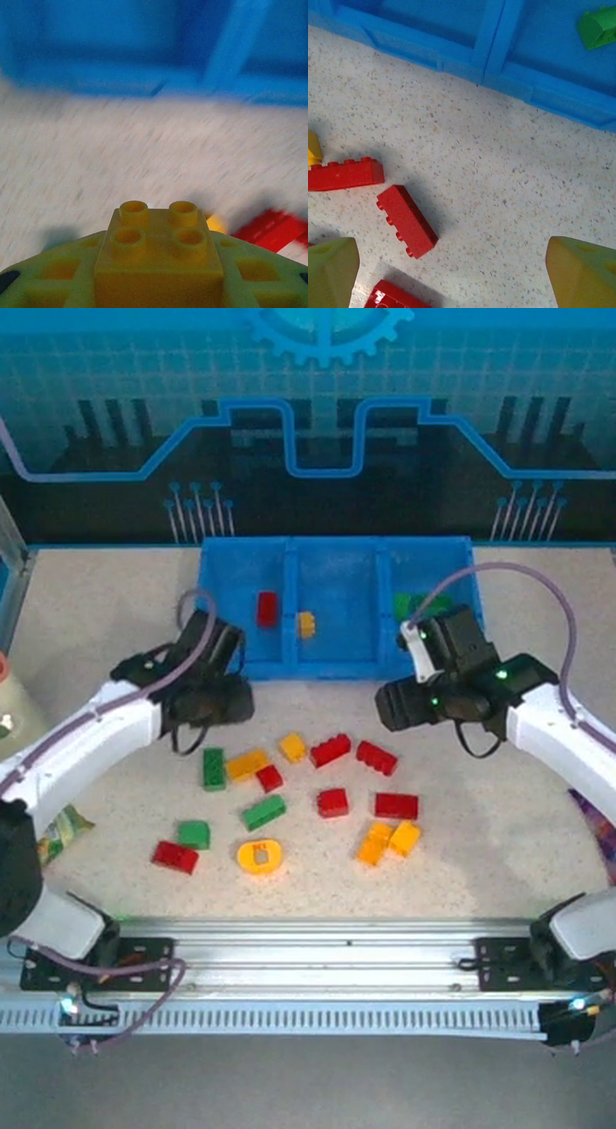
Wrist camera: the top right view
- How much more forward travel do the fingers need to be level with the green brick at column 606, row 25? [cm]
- 18.0 cm.
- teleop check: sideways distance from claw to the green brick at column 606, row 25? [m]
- Right: 0.137 m.
